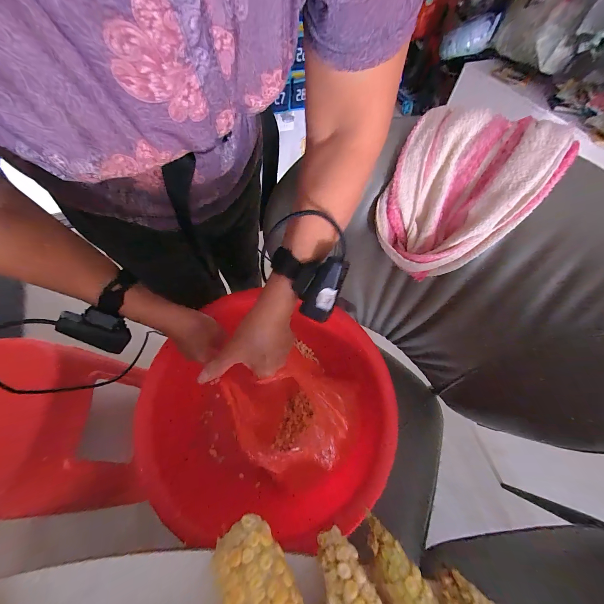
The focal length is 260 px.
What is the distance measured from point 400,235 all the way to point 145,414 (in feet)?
1.47

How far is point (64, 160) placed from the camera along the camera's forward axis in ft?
0.57

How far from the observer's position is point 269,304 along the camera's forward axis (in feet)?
0.96

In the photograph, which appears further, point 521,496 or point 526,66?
point 526,66

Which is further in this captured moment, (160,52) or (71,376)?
(71,376)

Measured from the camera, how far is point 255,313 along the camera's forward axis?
0.985 ft

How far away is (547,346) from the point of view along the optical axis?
13.28 inches

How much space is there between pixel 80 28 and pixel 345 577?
301mm

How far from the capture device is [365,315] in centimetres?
54.0

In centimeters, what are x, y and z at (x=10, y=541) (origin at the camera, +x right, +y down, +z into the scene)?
(-78.7, 64.6, 70.4)

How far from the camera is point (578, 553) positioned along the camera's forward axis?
55.8cm

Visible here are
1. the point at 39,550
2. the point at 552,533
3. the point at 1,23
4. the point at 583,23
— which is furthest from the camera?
the point at 583,23

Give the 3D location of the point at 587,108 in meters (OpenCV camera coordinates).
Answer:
(1.370, -0.927, 1.251)

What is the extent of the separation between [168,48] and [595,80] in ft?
6.59

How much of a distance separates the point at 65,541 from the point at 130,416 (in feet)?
1.68

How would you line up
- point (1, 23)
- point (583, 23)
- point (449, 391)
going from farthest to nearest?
1. point (583, 23)
2. point (449, 391)
3. point (1, 23)

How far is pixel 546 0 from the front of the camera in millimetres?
1346

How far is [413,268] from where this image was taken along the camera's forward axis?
0.37m

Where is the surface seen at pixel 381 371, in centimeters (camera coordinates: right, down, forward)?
(13.6, 11.8, 44.7)

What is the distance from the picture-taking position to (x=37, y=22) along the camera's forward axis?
12.4 cm

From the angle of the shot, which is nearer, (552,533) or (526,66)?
(552,533)

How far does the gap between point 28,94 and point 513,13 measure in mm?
2435

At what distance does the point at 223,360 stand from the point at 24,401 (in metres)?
0.49
